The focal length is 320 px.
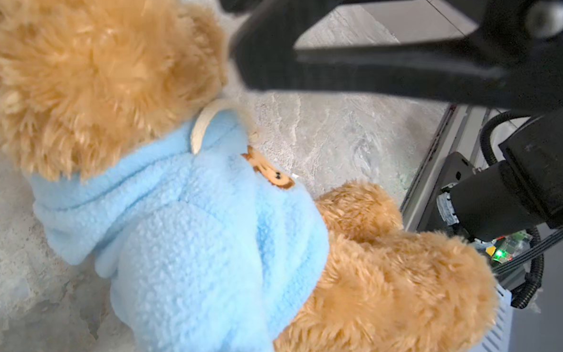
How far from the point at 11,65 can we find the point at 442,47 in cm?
11.3

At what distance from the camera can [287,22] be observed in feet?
0.26

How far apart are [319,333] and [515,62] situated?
0.12 meters

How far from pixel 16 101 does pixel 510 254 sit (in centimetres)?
47.8

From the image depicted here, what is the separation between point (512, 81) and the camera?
9.0cm

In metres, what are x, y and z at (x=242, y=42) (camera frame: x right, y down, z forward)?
(-0.010, -0.030, 0.080)

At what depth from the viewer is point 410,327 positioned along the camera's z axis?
16.6 cm

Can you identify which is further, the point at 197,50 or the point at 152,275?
the point at 197,50

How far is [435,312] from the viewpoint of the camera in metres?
0.17

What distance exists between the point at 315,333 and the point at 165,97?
0.12 m

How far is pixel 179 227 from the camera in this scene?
0.322 feet

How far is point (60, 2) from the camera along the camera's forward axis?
0.08m

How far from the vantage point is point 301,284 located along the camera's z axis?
133 mm

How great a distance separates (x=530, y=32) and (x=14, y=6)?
12.2cm

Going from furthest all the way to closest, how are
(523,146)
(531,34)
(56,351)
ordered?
(523,146) → (56,351) → (531,34)

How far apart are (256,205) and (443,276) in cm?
10.4

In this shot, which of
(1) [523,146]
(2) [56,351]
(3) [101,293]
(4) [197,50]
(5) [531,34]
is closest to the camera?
(5) [531,34]

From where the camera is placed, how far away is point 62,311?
15.6 centimetres

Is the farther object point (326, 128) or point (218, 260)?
point (326, 128)

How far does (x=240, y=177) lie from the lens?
0.420 feet

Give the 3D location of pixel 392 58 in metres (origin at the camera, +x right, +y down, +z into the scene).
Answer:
(0.025, -0.026, 0.087)

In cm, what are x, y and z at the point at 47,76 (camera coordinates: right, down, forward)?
(-6.7, -2.7, 8.1)

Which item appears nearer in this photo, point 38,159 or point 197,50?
point 38,159
